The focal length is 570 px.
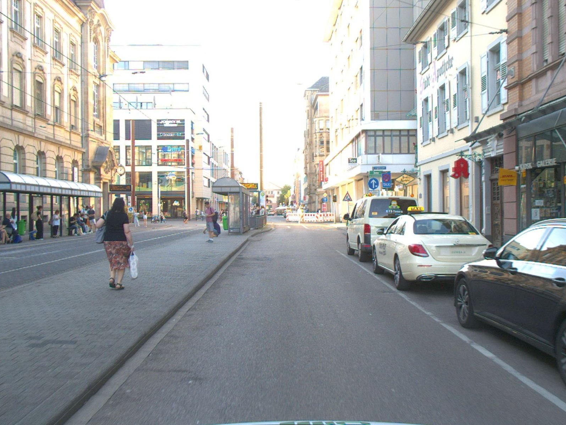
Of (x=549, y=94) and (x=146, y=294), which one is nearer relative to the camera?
(x=146, y=294)

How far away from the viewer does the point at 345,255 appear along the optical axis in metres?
19.7

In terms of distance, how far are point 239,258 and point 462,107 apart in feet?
37.3

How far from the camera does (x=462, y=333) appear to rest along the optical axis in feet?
23.8

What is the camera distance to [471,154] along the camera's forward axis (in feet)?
66.7

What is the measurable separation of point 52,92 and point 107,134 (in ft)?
38.3

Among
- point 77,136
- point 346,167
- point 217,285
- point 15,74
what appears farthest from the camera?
point 346,167

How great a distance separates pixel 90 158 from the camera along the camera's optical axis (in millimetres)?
49298

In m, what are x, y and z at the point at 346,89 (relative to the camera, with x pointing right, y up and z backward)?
(6.72, 12.38, -60.07)

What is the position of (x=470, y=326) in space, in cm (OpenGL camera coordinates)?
(255, -148, -773)

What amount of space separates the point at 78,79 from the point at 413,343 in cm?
4671

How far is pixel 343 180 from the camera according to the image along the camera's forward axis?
57908 mm

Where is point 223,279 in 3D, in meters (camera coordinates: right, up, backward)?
(-1.34, -1.44, -12.94)

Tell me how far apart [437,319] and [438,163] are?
19.4 metres

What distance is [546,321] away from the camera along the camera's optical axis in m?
5.58

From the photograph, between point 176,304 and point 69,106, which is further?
point 69,106

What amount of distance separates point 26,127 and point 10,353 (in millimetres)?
35932

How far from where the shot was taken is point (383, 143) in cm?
4469

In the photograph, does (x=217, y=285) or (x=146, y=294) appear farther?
(x=217, y=285)

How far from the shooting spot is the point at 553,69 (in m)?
15.2

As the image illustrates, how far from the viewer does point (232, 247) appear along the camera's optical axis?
71.6 ft

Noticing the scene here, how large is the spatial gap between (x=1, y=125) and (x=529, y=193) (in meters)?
30.0

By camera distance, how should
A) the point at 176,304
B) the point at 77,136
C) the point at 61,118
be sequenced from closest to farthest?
1. the point at 176,304
2. the point at 61,118
3. the point at 77,136
